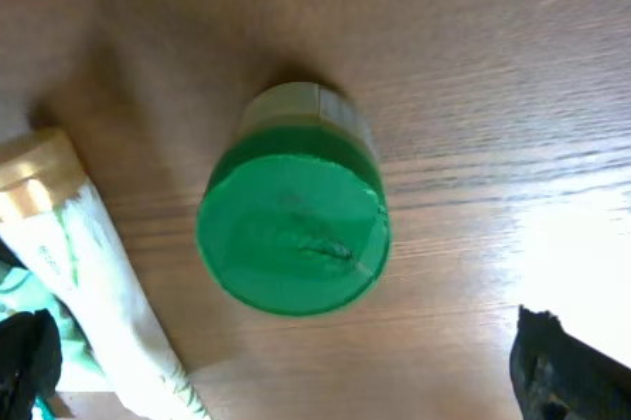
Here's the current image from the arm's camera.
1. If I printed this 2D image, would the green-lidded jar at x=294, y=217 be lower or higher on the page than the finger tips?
In the 2D image, the green-lidded jar at x=294, y=217 appears higher than the finger tips.
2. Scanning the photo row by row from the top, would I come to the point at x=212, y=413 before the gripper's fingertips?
No.
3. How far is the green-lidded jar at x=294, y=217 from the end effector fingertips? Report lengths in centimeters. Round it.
6 cm away.
